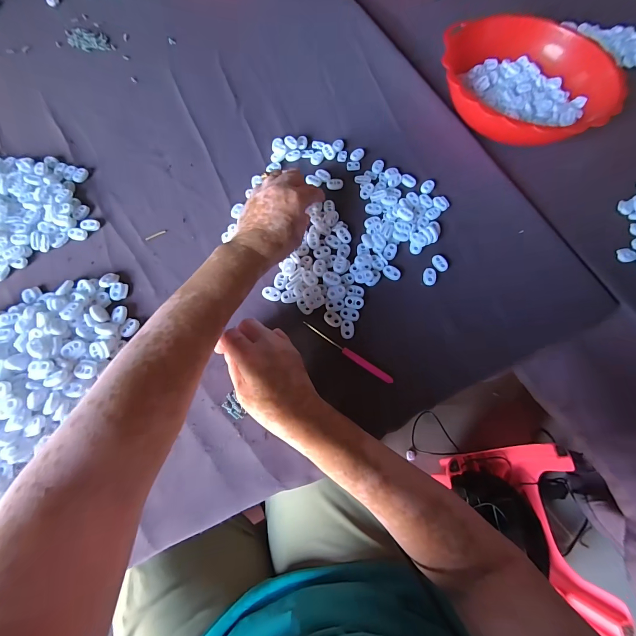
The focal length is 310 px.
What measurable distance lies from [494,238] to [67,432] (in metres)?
0.466

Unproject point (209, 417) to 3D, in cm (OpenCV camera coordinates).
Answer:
(-11.2, 10.3, 32.6)

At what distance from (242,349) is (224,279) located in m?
0.064

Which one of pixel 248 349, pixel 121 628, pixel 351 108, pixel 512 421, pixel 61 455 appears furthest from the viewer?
pixel 512 421

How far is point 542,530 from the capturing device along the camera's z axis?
708 millimetres

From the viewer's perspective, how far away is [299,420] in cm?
27.4

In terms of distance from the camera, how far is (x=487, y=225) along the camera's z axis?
409mm

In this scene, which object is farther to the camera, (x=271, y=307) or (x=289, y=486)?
(x=271, y=307)

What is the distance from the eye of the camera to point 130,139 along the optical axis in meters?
0.456

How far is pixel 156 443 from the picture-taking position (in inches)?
8.29

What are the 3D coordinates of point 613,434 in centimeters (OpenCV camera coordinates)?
(45.8, 18.0, 48.2)

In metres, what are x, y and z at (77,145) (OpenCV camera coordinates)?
(-0.345, -0.248, 0.453)

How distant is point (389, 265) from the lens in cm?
38.7

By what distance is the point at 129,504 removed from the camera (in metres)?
0.193

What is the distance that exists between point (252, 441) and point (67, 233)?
0.347m

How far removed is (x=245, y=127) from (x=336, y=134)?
13.6cm

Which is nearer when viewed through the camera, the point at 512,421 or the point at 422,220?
the point at 422,220

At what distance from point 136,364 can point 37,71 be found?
0.605 m

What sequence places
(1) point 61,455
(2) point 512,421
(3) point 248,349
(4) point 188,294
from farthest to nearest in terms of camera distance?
(2) point 512,421, (3) point 248,349, (4) point 188,294, (1) point 61,455

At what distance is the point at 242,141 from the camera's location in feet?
1.509

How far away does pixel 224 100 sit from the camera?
1.600ft

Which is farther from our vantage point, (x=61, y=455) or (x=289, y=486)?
(x=289, y=486)

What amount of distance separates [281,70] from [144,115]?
228 mm
